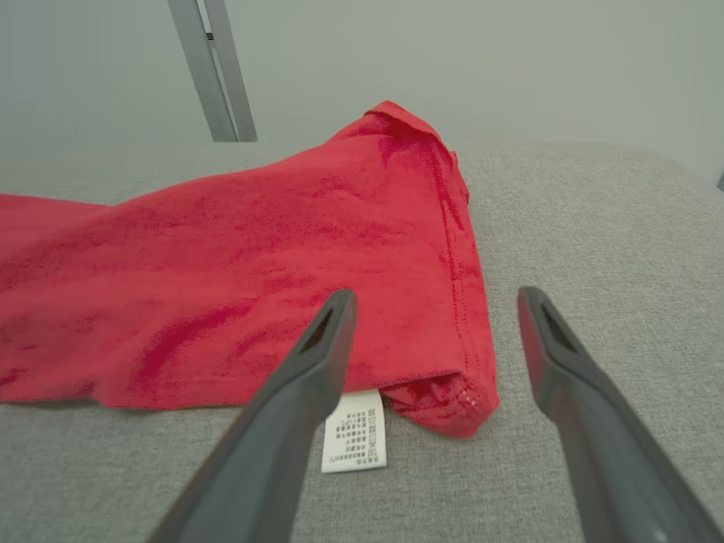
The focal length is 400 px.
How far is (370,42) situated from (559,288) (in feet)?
1.840

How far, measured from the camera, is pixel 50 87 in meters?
0.705

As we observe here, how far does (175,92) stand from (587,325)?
0.729 meters

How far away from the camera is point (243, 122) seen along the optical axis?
2.389 feet

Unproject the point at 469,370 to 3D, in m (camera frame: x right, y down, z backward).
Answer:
(0.044, 0.041, -0.160)

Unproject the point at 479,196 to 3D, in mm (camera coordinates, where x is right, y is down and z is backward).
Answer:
(91, -58, -303)

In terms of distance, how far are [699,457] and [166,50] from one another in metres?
0.795

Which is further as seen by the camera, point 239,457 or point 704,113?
point 704,113

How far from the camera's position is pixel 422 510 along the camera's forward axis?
0.147 m

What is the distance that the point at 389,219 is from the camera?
241mm

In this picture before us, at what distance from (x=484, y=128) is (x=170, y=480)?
0.702 metres

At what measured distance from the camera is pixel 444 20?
601 mm

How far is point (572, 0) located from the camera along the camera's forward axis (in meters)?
0.566

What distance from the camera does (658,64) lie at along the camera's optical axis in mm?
609

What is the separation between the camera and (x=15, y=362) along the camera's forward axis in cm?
19.4

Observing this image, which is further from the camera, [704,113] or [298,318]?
[704,113]

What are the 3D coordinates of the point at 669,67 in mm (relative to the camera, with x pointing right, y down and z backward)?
(527, -353, -611)

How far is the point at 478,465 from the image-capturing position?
0.155m

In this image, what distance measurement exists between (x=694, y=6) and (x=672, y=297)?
0.653m

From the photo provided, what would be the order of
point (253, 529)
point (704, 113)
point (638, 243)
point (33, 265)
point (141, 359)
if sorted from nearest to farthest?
point (253, 529), point (141, 359), point (33, 265), point (638, 243), point (704, 113)

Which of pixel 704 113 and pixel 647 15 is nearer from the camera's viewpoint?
pixel 647 15

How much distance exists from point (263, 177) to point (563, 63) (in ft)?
2.041

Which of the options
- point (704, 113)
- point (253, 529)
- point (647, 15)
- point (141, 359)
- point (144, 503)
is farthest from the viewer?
point (704, 113)
